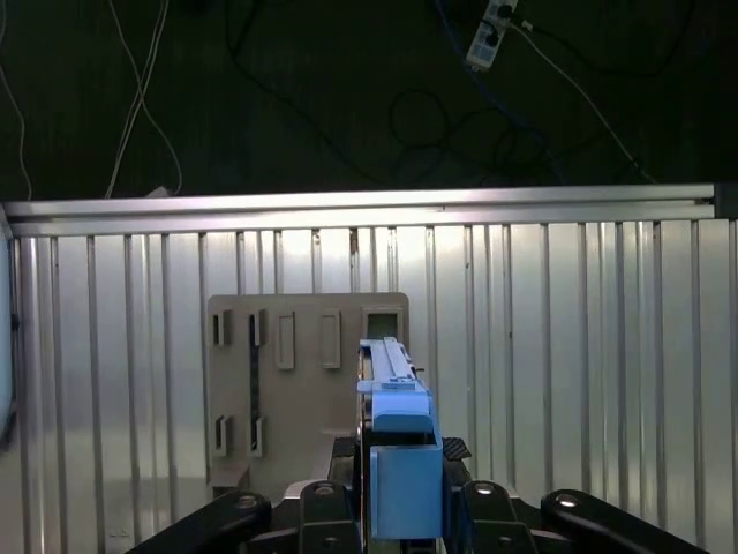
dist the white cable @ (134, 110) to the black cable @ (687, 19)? Roughly 64.0 inches
